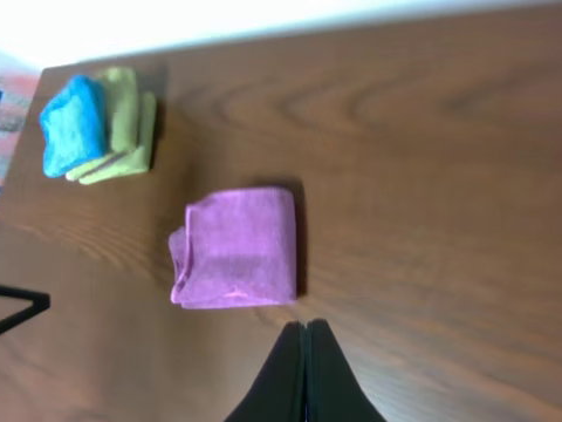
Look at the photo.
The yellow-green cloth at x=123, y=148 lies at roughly 55 cm from the camera.
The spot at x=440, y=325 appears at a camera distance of 30 cm.
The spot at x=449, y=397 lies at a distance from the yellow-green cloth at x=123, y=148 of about 50 cm.
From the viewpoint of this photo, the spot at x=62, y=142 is 58 cm away.
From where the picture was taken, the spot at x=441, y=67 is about 35 cm away.
